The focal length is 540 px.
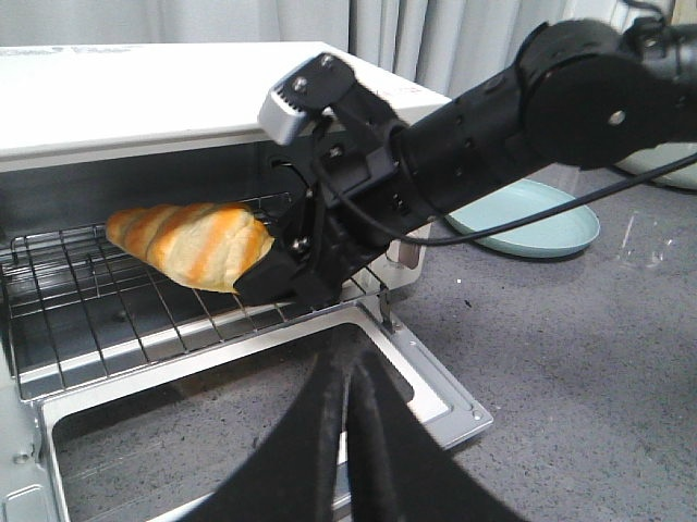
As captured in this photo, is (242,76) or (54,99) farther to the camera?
(242,76)

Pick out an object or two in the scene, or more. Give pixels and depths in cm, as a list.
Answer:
- plate (530, 236): 65.1 cm
- bread (191, 246): 35.9 cm

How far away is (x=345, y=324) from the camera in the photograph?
43.0cm

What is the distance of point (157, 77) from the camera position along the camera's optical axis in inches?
14.96

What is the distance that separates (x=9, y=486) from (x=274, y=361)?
0.632ft

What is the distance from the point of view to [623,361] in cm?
47.6

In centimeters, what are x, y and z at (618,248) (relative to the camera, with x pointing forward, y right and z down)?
(65.1, 32.3, 1.1)

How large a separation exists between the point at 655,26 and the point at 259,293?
0.257 meters

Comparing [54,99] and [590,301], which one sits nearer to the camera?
[54,99]

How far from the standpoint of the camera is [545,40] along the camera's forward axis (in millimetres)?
254

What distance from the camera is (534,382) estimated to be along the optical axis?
0.444 m

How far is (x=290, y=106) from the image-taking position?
29.8cm

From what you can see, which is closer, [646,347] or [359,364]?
[359,364]

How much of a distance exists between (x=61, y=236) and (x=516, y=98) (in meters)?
0.389

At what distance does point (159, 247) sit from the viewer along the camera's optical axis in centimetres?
36.6

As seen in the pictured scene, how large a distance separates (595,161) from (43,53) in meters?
0.387

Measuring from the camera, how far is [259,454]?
0.243 feet

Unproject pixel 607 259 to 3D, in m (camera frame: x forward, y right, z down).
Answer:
(0.629, 0.300, 0.023)
